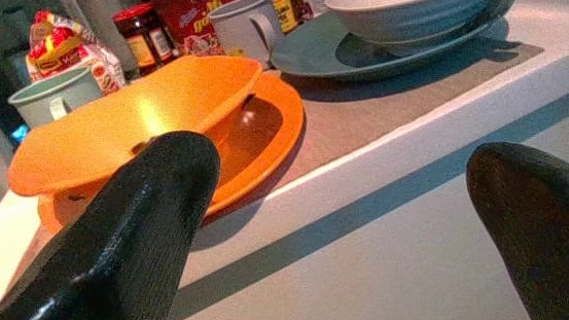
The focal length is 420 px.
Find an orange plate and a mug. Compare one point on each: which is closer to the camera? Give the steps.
Orange plate: at (263, 135), depth ≈ 31.5 cm
Mug: at (246, 24), depth ≈ 46.3 cm
Compare the depths: 31.5 < 46.3
Answer: orange plate
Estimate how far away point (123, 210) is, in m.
0.065
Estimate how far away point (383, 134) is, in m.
0.286
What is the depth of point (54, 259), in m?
0.058
